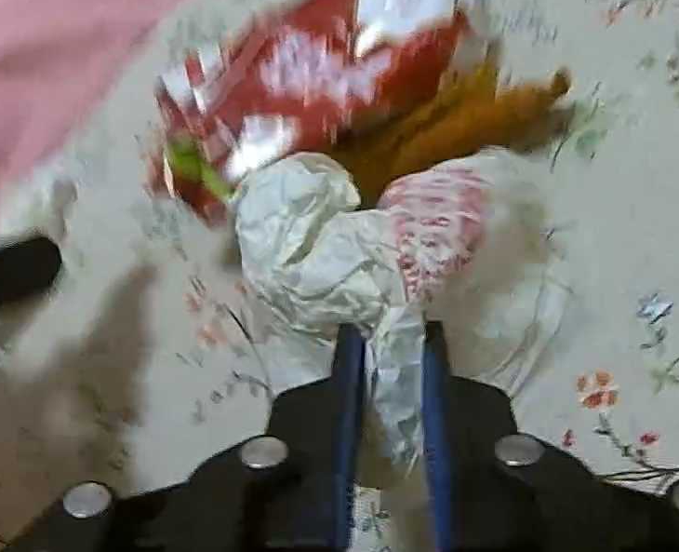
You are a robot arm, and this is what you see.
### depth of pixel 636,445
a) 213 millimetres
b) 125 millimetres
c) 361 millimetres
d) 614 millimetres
b

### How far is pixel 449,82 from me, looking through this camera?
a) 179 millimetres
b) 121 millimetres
a

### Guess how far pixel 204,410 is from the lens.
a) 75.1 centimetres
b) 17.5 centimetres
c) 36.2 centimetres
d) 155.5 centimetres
b

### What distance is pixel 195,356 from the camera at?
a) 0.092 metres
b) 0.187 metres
b

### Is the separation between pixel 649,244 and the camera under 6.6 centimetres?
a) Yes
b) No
b

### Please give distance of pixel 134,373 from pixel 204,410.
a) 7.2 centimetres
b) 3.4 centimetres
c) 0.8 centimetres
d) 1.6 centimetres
b

